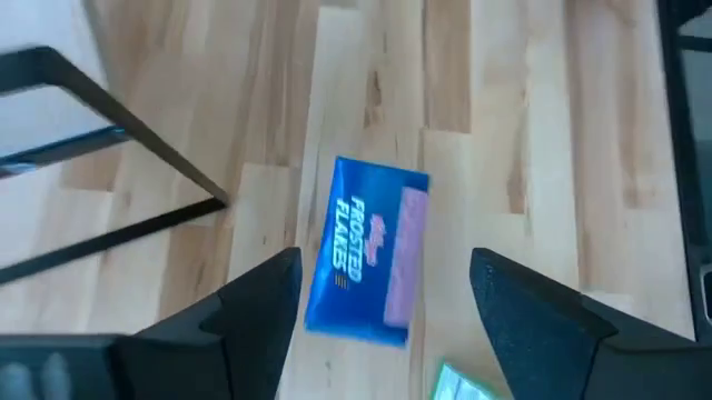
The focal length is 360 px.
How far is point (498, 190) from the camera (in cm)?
28.6
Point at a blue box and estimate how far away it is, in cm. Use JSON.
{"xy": [373, 250], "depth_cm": 14.5}
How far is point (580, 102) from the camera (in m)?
0.31
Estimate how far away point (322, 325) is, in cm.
13.8
